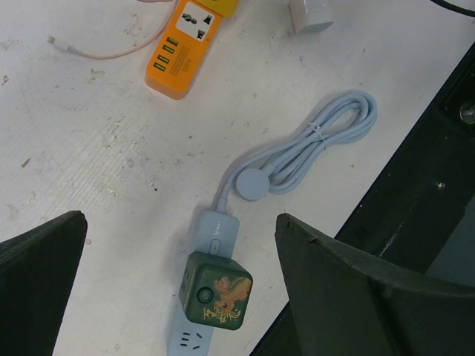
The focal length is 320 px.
- If the orange power strip at (175, 61) is towed to the right on screen, is it being pulled toward the pale blue power strip at (274, 170)?
A) no B) yes
- B)
- In standard image pixel coordinates, would the check x(the orange power strip at (175, 61)) < x(the pale blue power strip at (274, 170)) pass?
A) no B) yes
- B)
